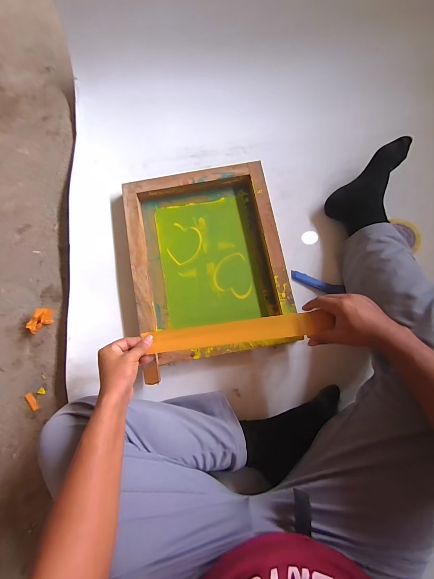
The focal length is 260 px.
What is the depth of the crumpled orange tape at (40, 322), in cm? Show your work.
Opposite edges: (49, 308), (32, 334)
True size ≈ 7.6 cm
Size in the image = √((49 - 32)² + (334 - 308)²) = 31 px
Distance = focal length × true size / size in the image = 260 × 7.6 / 31 = 63.7 cm
